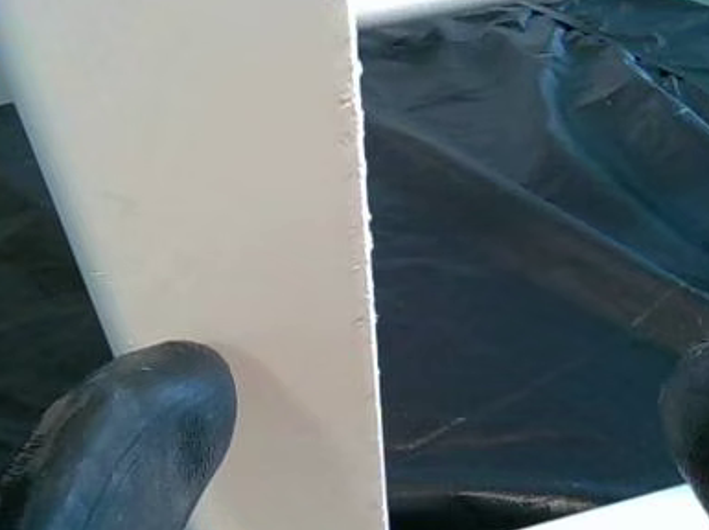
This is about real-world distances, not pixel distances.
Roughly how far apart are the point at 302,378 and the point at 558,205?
12.03 inches

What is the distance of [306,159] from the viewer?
0.339 feet

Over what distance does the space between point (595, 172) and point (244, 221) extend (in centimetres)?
35.8

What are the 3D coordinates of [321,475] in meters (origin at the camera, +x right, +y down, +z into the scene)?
(-0.006, 0.037, 0.129)

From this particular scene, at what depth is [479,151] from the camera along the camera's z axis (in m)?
0.45

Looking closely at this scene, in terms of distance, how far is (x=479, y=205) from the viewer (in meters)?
0.40

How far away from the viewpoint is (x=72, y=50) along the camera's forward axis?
0.299 feet

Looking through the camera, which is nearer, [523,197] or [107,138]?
[107,138]

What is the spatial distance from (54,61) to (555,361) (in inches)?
9.65

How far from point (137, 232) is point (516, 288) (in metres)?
0.26

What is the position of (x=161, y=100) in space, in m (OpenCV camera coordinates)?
(-0.024, -0.020, 0.096)

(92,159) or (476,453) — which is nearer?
(92,159)

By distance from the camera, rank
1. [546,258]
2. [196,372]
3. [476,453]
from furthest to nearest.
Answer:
[546,258], [476,453], [196,372]

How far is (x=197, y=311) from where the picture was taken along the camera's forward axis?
0.11m

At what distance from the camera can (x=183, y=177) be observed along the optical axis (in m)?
0.10

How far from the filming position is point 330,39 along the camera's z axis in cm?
9.7

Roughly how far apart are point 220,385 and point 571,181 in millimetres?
358

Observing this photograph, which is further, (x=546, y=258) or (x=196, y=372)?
(x=546, y=258)

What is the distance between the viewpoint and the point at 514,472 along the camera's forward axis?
0.824 feet

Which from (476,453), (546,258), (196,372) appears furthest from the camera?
(546,258)

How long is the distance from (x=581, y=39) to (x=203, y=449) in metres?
0.59

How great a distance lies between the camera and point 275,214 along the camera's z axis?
0.346 ft

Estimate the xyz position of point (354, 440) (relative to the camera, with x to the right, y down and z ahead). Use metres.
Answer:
(0.000, 0.030, 0.127)
